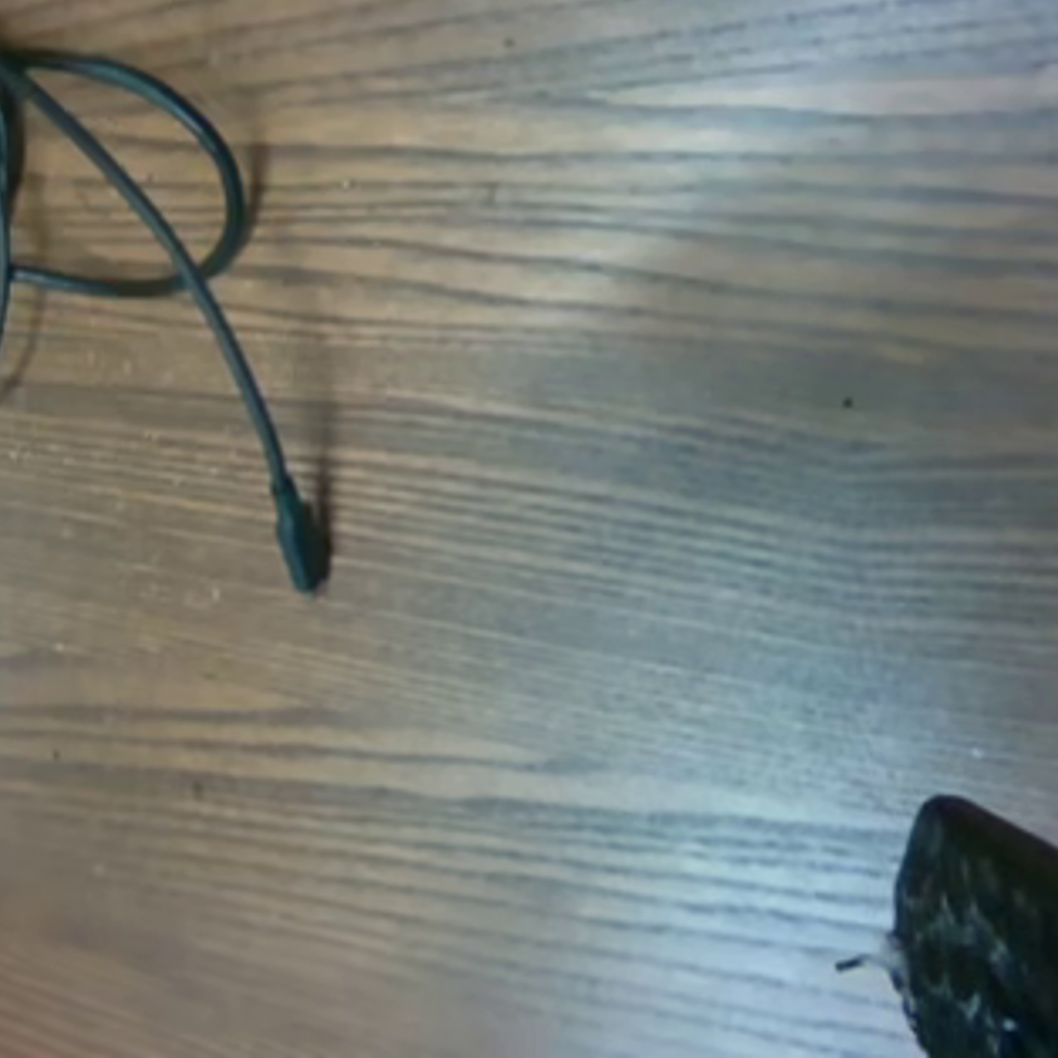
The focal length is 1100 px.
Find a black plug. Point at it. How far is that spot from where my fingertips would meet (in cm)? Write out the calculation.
Where the fingertips would meet: at (371, 847), depth ~ 9.5 cm
Black plug: at (304, 540), depth ~ 29.3 cm
Ahead = object depth - fingertip depth = 29.3 - 9.5 = 19.8 cm
Right of the fingertips ~ -1.8 cm
Down from the fingertips ~ -0.9 cm
Straight-line distance = sqrt(ahead**2 + right**2 + down**2) = sqrt(19.8**2 + (-1.8)**2 + (-0.9)**2) = 19.9 cm
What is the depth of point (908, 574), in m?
0.232
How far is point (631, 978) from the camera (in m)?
0.292
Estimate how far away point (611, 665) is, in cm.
26.9
